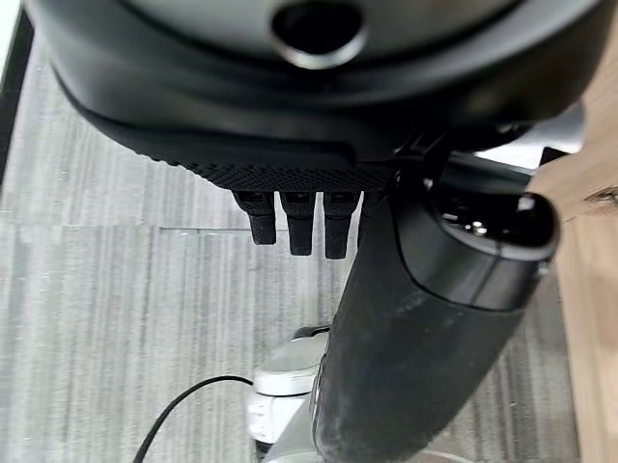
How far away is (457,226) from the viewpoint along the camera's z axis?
0.167 feet

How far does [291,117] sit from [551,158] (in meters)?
0.050

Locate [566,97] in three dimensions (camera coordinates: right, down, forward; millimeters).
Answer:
(38, -23, 46)

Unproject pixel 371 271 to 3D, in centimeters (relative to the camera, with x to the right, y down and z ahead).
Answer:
(1.0, 0.6, 6.3)

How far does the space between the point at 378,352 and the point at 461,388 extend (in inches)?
0.74

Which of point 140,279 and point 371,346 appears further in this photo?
point 140,279

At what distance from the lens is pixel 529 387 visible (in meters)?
0.565

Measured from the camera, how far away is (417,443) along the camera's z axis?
0.254ft

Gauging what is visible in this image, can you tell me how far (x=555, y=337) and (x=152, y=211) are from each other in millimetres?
856

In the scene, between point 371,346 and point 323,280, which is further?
point 323,280

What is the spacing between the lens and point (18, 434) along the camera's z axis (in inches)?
20.71

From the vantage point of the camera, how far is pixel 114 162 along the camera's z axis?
636 mm

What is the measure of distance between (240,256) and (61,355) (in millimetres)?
382

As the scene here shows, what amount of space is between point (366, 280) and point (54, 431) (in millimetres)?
765

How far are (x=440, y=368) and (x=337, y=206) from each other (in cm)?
8.5

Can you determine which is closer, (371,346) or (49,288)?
(371,346)

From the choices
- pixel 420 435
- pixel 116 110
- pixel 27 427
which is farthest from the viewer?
pixel 27 427

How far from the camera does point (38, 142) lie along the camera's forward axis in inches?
25.24

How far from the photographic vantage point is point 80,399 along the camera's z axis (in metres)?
0.542

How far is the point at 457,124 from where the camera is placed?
5.1 cm

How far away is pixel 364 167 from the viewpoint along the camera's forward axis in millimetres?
68

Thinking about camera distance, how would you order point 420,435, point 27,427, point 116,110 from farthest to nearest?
1. point 27,427
2. point 420,435
3. point 116,110

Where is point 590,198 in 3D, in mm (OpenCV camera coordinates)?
(450, -75, 497)
